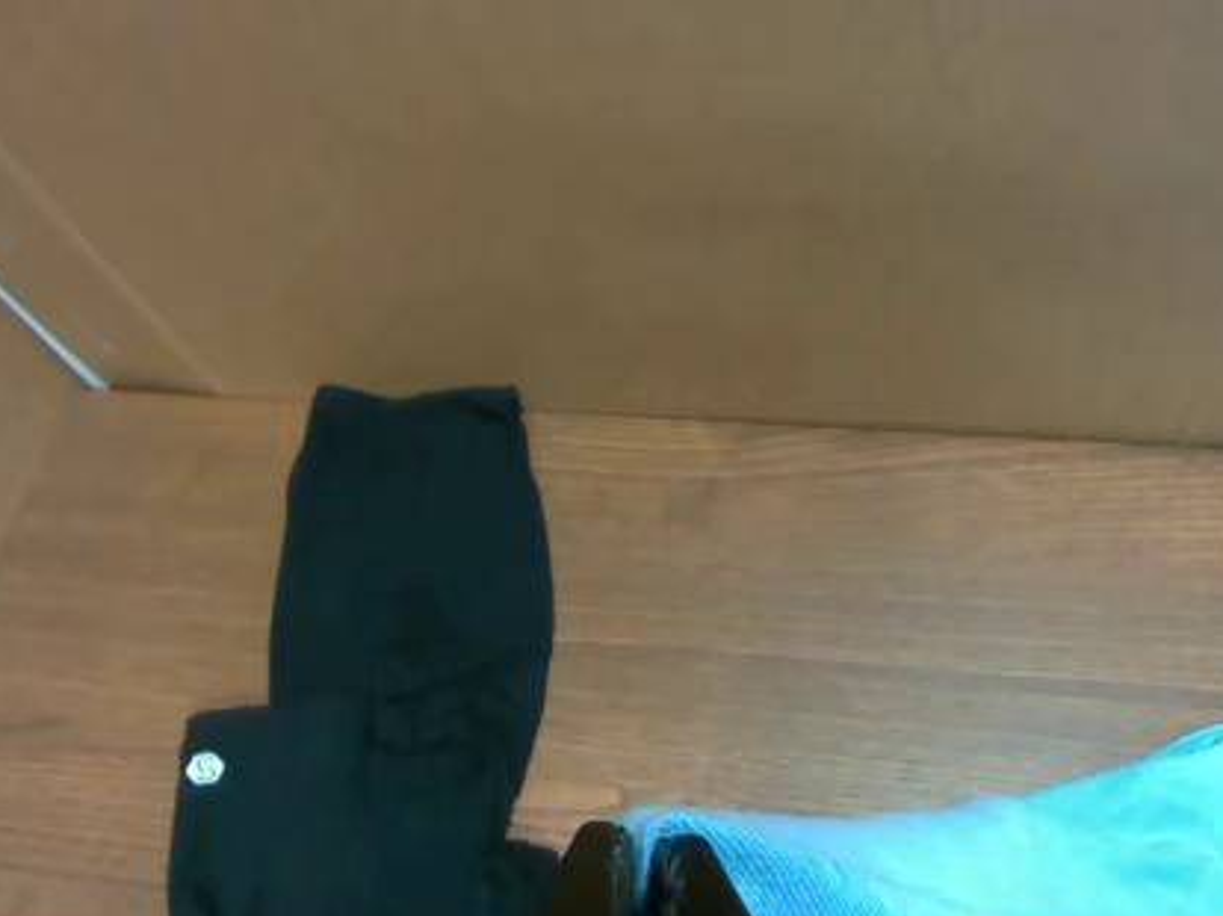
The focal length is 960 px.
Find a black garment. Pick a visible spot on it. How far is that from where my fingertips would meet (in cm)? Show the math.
Where the fingertips would meet: at (642, 873), depth ≈ 9.5 cm
Black garment: at (355, 890), depth ≈ 51.0 cm
Forward = object depth − fingertip depth = 51.0 − 9.5 = 41.5 cm
Right of the fingertips ≈ -15.7 cm
Down from the fingertips ≈ 15.6 cm
Straight-line distance = √(forward² + right² + down²) = √(41.5² + (-15.7)² + 15.6²) = 47.0 cm
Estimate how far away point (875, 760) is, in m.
0.54
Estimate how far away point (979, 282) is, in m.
0.51
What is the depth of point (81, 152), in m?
0.51
